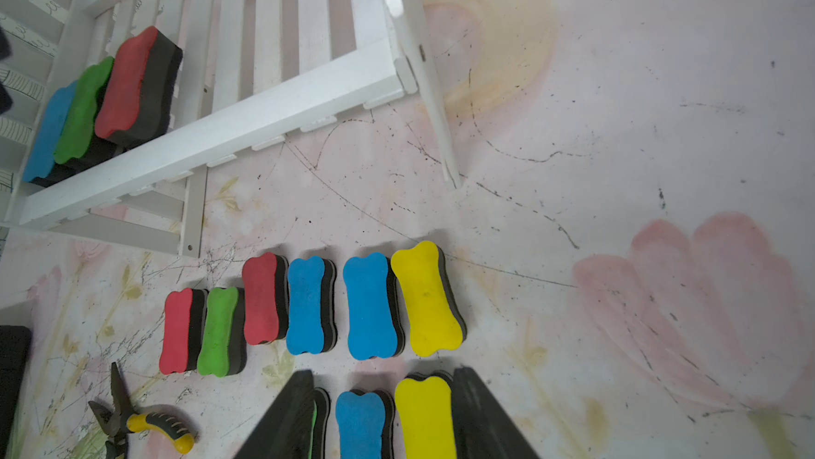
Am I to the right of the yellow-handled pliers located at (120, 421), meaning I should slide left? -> Yes.
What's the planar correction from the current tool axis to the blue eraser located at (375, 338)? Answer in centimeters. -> Left by 0.4 cm; down by 9.1 cm.
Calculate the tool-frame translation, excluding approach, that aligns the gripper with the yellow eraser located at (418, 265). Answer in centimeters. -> Right by 2.8 cm; down by 4.7 cm.
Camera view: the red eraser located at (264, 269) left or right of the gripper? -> Left.
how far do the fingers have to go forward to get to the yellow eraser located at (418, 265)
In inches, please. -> 4.8 in.
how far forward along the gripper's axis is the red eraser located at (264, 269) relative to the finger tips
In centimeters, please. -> 16.5 cm.
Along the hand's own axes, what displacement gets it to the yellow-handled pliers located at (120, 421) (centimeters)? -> Left by 25.3 cm; down by 21.9 cm; forward by 11.9 cm.
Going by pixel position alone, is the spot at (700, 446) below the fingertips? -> Yes.
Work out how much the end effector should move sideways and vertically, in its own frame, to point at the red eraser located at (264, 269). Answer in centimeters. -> Left by 10.5 cm; down by 8.3 cm.
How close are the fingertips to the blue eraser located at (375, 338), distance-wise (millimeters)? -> 135 mm.
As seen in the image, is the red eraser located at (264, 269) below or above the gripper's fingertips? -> Above.
